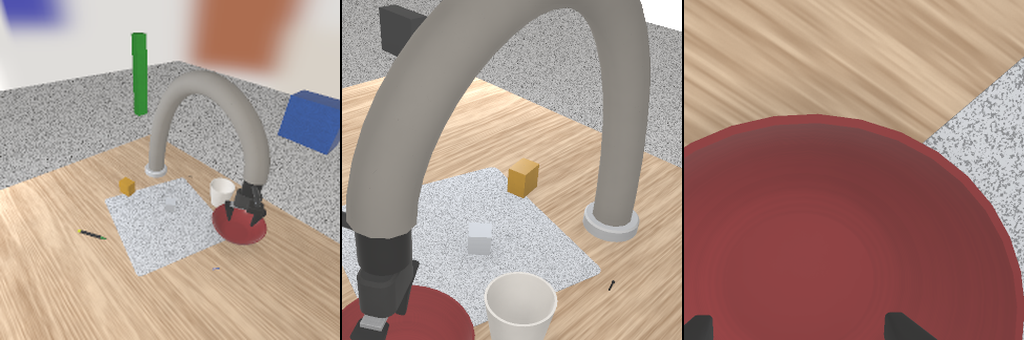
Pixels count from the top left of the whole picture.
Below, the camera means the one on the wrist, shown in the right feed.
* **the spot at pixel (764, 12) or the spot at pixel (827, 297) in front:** the spot at pixel (764, 12)
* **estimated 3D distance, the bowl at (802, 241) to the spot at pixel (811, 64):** 8.0 cm
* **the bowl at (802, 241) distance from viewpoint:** 19.2 cm
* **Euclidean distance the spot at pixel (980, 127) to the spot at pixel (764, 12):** 10.9 cm
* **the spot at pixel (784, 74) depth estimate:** 18.0 cm
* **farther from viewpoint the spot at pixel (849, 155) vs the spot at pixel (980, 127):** the spot at pixel (980, 127)
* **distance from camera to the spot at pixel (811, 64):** 18.1 cm
